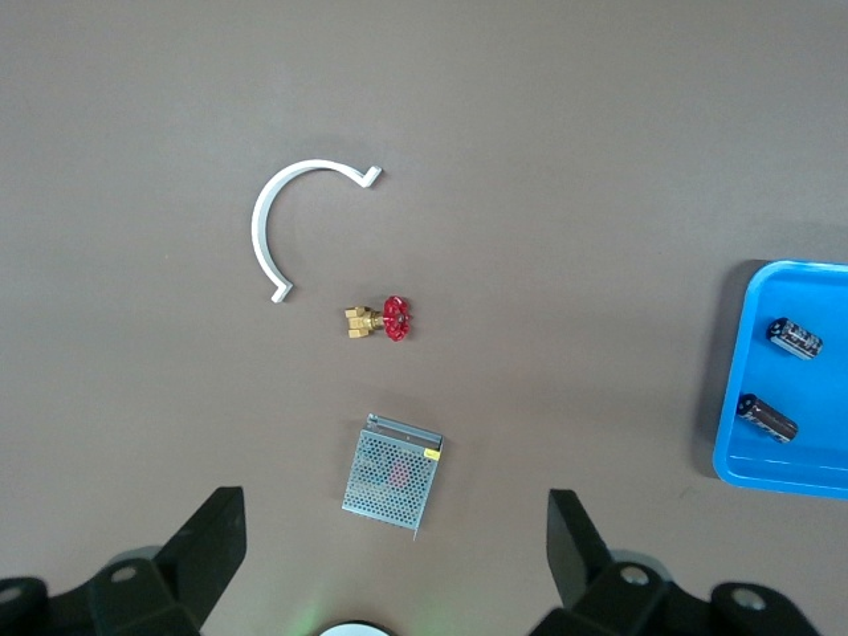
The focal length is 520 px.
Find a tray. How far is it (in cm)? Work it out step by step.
Location: (808, 452)
Edges: (779, 261), (779, 492)
Span in pixels = 492 - 261 = 231 px
Actual span ~ 26.7 cm
Depth = focal length * actual span / span in pixels = 520 * 26.7 / 231 = 60.1 cm
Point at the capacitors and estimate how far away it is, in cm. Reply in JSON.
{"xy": [767, 418], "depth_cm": 58.0}
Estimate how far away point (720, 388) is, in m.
0.604
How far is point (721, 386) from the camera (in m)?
0.603
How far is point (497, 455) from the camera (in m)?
0.644
